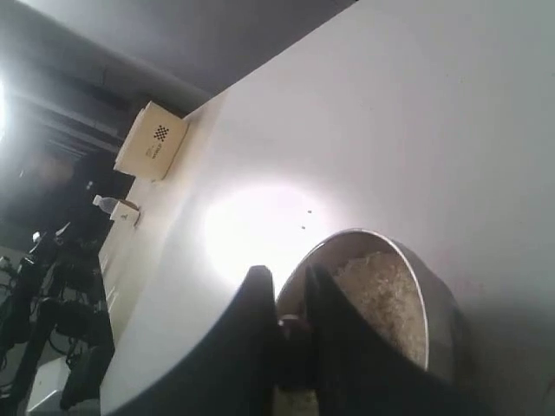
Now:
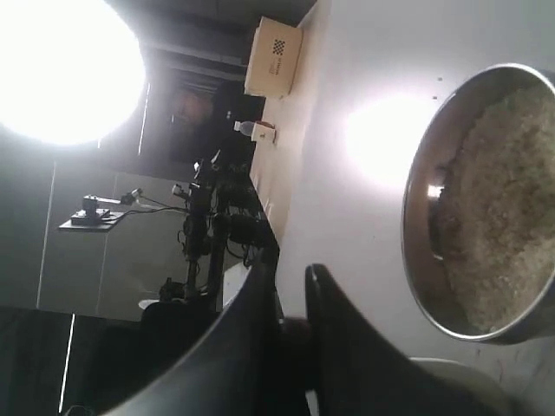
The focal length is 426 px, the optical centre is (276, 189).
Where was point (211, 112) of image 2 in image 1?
[70, 177]
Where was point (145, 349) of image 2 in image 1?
out of view
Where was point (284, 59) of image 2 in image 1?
[165, 145]
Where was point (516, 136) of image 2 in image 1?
[372, 295]
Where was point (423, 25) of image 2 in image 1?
[300, 159]
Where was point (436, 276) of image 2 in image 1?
out of view
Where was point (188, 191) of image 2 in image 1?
[17, 267]
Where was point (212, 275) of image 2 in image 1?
[21, 371]
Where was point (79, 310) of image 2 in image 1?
out of view
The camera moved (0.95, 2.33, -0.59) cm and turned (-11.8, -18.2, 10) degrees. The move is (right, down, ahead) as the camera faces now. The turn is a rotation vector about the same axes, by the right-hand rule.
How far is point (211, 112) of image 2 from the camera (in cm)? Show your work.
In image 1: (70, 177)
Lens distortion: small
Corrected for the turn = (70, 177) rotated by (11.8, 18.2, -10) degrees = (210, 115)
Parallax in y = 115 − 112 = 3 px, too small to triangulate
Depth ≈ 395.6 cm
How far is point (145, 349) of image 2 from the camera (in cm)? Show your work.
In image 1: out of view, so can't triangulate
Depth ≈ 168.9 cm
